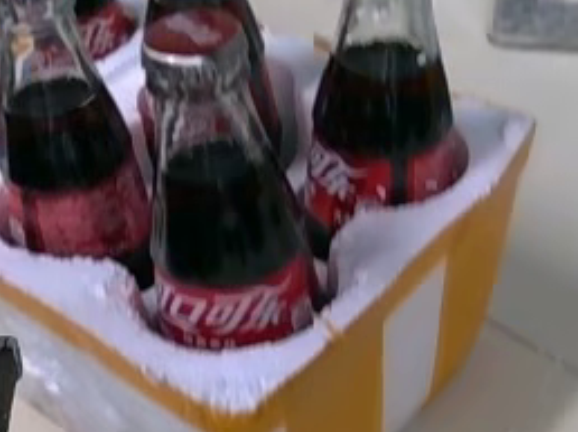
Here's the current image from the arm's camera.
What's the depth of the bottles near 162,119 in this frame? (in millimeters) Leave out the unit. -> 242
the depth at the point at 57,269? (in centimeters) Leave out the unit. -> 29.3
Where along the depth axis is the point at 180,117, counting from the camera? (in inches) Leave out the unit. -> 9.4
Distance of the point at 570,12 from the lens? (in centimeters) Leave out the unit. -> 58.1
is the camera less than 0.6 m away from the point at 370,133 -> yes
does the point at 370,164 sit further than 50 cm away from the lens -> no
